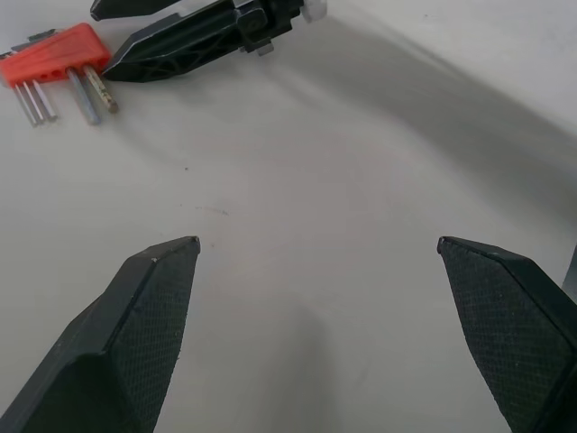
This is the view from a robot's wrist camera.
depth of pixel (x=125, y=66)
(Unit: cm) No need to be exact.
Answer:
Close to 18 cm.
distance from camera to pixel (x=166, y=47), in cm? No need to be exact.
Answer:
Close to 17 cm.
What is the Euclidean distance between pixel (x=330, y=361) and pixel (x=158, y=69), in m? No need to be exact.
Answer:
About 0.16 m, straight-line.
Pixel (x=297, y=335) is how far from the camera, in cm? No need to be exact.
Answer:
14 cm from the camera.
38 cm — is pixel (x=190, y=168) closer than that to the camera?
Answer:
yes
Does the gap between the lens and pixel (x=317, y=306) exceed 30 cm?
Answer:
no
